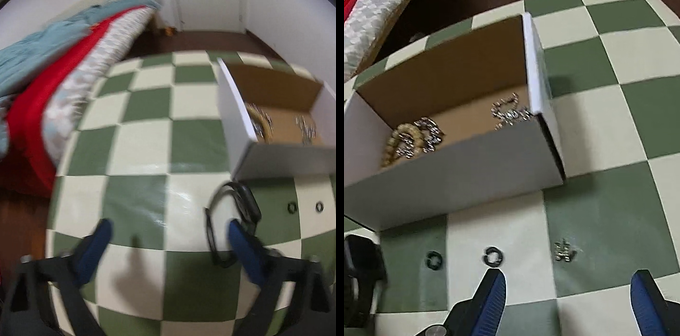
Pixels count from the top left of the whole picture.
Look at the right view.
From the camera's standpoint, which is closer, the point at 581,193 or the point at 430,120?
the point at 581,193

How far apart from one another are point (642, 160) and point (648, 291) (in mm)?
122

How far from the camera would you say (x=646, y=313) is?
0.257 feet

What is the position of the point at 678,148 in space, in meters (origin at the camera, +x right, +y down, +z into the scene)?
(0.114, -0.016, 0.179)

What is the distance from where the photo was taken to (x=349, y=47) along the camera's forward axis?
61.1cm

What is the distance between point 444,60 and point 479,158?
4.81 inches

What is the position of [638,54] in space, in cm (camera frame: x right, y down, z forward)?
(11.2, -11.0, 24.1)

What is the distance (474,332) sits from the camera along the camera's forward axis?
0.073 m

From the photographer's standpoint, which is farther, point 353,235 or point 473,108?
point 473,108

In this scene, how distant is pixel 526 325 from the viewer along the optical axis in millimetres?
156

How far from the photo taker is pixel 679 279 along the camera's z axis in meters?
0.137

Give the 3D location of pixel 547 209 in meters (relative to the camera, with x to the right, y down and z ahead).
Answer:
(0.023, 0.027, 0.191)

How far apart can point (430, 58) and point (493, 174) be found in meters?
0.129

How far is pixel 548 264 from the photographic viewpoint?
17.1 cm

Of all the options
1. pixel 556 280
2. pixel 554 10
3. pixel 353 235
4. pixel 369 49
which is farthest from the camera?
pixel 369 49

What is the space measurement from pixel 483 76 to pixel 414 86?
0.066m

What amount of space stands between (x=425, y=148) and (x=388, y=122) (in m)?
0.072

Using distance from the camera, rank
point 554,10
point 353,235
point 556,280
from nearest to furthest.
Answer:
1. point 556,280
2. point 353,235
3. point 554,10

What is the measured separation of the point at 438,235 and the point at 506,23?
17.1 centimetres

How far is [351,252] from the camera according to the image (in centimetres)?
19.5

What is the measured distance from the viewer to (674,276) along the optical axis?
13.9 cm

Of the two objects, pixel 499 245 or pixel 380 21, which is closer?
pixel 499 245

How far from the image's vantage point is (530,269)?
17.3 centimetres
